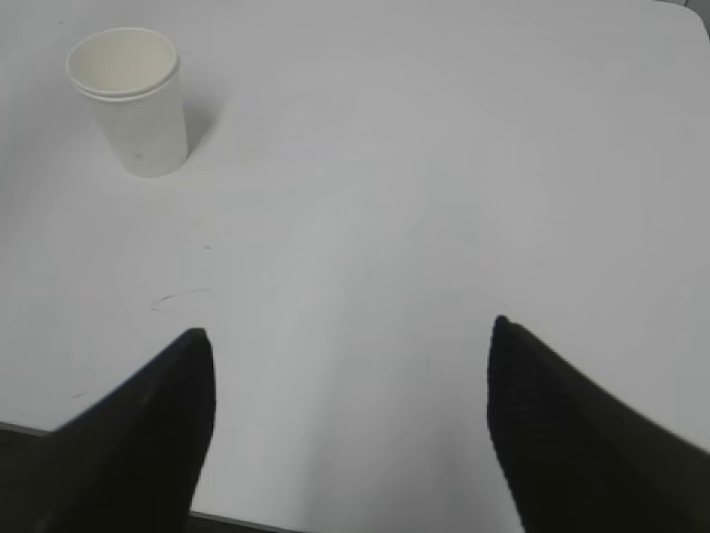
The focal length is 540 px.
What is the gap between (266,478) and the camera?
30.0cm

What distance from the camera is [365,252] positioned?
1.290 ft

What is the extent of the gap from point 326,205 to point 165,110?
13.2 cm

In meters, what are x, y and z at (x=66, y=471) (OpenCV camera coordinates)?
(-0.036, 0.028, 0.068)

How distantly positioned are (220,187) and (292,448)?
20.9cm

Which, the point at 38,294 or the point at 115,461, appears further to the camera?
the point at 38,294

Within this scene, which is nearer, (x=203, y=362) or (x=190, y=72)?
(x=203, y=362)

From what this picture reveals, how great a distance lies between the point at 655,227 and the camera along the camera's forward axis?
0.419m

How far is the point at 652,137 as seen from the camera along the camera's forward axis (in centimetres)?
48.0

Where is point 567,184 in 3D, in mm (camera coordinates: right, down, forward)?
(169, -50, 442)

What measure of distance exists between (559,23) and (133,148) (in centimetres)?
45.1

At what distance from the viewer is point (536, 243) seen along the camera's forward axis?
15.92 inches

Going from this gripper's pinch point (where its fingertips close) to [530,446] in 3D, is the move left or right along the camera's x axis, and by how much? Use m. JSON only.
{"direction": "right", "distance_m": 0.032}

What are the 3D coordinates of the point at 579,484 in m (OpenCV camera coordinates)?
(0.032, 0.035, 0.080)

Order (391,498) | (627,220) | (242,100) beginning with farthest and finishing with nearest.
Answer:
(242,100), (627,220), (391,498)

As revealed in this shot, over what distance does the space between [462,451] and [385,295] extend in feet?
0.360

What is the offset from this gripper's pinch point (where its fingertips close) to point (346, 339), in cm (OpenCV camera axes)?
(-0.6, 3.4, 23.0)

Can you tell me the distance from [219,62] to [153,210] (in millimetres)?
184

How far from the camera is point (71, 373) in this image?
33.0cm

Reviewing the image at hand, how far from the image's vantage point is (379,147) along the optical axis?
459 mm

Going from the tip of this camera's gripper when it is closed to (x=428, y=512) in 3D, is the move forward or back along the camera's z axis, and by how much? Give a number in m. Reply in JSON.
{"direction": "forward", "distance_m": 0.172}

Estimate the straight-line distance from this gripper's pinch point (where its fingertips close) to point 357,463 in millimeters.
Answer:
208

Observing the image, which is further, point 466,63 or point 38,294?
point 466,63

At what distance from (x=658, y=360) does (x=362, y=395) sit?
19.2 centimetres

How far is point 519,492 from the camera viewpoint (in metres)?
0.104

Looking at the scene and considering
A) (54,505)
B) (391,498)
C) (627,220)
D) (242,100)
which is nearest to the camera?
(54,505)

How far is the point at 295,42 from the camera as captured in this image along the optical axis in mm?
542
